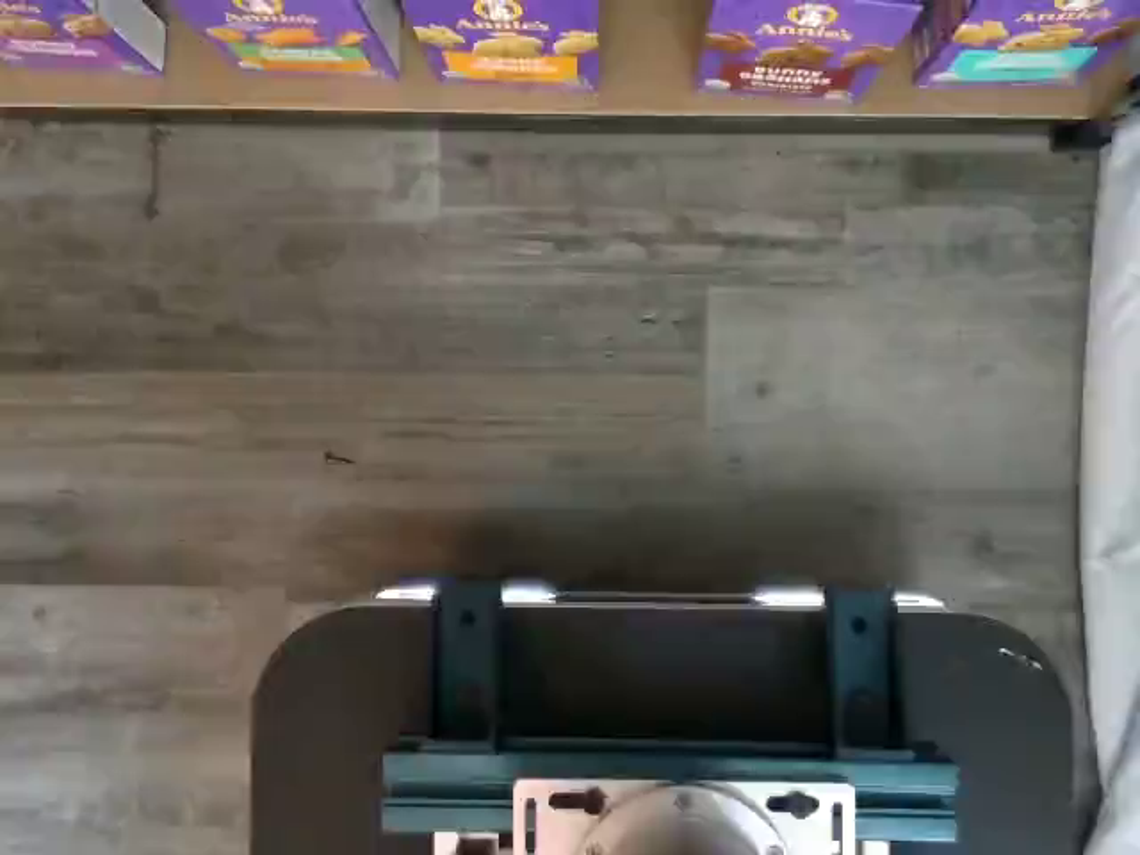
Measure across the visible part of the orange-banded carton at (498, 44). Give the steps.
True size ≈ 13.4 cm
Edge pixels: (423, 44), (597, 44)
Size in the image = 597 − 423 = 174 px
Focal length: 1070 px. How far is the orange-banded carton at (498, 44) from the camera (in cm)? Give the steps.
Depth = focal length × true size / size in the image = 1070 × 13.4 / 174 = 82.4 cm
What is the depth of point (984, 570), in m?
0.985
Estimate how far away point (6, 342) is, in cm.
100.7
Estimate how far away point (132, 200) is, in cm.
100.5
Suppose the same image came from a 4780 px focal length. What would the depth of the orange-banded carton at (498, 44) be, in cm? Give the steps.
Depth = focal length × true size / size in the image = 4780 × 13.4 / 174 = 368.1 cm
